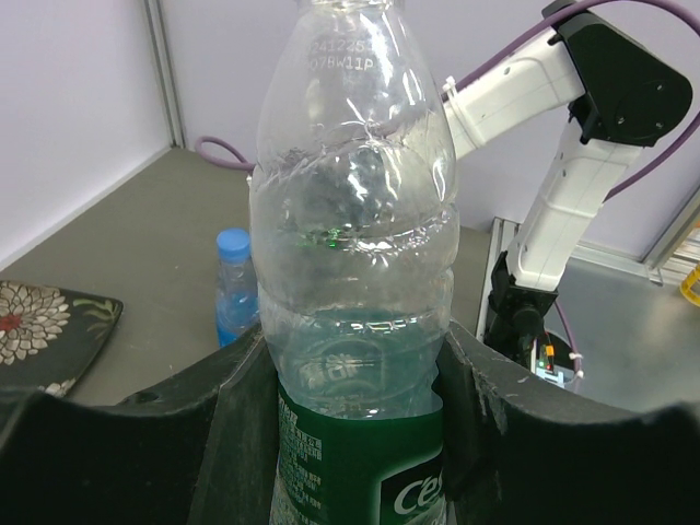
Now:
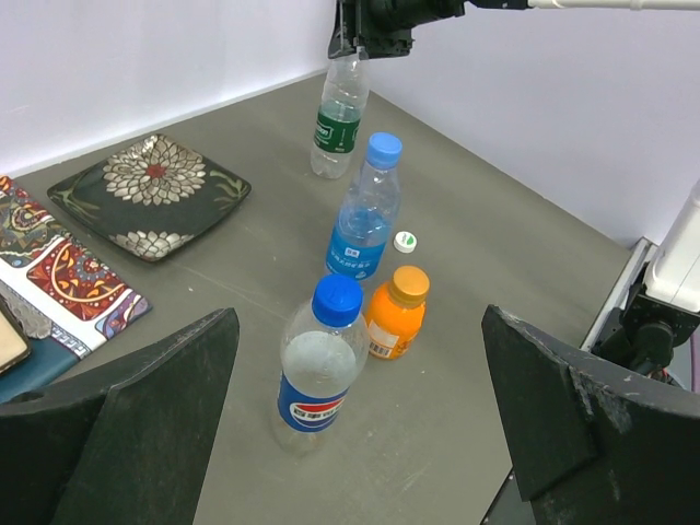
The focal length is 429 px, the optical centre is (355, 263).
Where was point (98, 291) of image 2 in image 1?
out of view
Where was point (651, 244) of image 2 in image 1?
[503, 221]
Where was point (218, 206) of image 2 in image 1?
[93, 335]
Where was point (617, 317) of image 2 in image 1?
[496, 298]
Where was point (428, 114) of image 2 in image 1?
hidden
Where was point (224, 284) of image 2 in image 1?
hidden
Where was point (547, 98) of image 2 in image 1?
hidden
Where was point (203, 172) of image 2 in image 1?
[66, 304]
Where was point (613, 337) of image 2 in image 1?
[495, 323]
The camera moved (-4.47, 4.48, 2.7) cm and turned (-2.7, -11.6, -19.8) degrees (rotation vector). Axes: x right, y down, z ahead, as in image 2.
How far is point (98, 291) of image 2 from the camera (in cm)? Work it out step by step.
Match in image 1: out of view, so can't triangulate
Depth by eye ≈ 47.8 cm
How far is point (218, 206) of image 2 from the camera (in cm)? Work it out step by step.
Match in image 1: (93, 335)
Lens distortion: small
With the camera's turn undone = (93, 335) rotated by (2.7, 11.6, 19.8) degrees = (195, 239)
Disparity in y = 239 - 206 = 33 px
Pixels from centre = 239 - 263 = -24 px
Depth = (focal length × move down - pixels from centre × move ahead) / disparity = (429 × 4.48 - (-24) × 2.7) / 33 = (1921.92 - (-64.8)) / 33 = 1986.72 / 33 = 60.2 cm
